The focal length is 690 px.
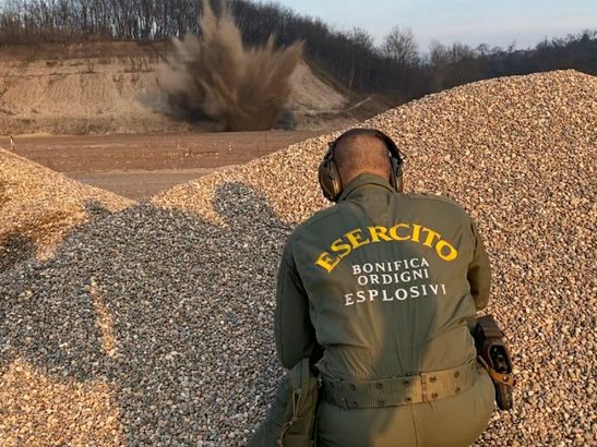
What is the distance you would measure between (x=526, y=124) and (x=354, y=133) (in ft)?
22.2

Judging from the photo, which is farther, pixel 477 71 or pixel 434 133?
pixel 477 71

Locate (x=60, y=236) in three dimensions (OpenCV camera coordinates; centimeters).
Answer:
(-343, 18, 997)

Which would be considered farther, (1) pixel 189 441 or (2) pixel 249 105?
(2) pixel 249 105

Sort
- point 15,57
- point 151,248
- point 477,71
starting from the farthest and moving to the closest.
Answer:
point 477,71 → point 15,57 → point 151,248

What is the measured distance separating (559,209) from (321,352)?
5.20 metres

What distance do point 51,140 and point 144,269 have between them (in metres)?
30.3

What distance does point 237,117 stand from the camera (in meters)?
38.3

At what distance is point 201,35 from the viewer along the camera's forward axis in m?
41.9

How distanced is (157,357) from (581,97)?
7.33 meters

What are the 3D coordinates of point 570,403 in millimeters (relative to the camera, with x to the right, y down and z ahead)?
(2029, 1349, 5141)

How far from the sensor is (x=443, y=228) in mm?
3160

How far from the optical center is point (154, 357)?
20.0 feet

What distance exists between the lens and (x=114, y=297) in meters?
6.99

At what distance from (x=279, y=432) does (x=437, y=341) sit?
82 cm

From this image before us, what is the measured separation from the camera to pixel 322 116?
46148 mm

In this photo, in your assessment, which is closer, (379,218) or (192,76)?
(379,218)

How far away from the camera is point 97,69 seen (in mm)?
52085

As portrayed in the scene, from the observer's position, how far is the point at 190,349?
6138mm

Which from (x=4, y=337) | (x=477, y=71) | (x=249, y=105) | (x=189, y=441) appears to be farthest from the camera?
(x=477, y=71)

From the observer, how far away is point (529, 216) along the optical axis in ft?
25.3

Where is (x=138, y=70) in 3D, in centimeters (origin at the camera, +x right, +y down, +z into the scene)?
(-1195, -1142, 5147)

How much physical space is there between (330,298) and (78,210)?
9.27 metres
